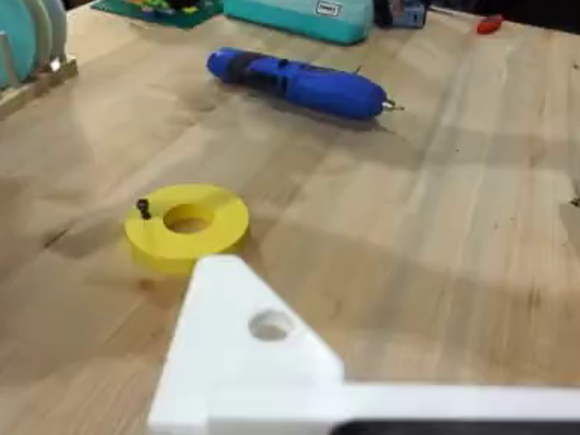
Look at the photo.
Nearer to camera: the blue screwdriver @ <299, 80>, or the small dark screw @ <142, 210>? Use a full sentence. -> Out of the blue screwdriver @ <299, 80> and the small dark screw @ <142, 210>, closest to the camera is the small dark screw.
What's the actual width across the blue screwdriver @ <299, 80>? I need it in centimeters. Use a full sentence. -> The blue screwdriver @ <299, 80> has a width of 4.7cm.
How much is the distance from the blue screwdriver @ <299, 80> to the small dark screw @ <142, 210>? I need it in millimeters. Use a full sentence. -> distance from the blue screwdriver @ <299, 80> to the small dark screw @ <142, 210> is roughly 244mm
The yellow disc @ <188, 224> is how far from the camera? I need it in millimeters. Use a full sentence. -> Looking through the camera, the yellow disc @ <188, 224> is about 425mm away.
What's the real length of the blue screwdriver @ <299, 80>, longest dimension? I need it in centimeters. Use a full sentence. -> Measured end to end, the blue screwdriver @ <299, 80> is approximately 21.2cm.
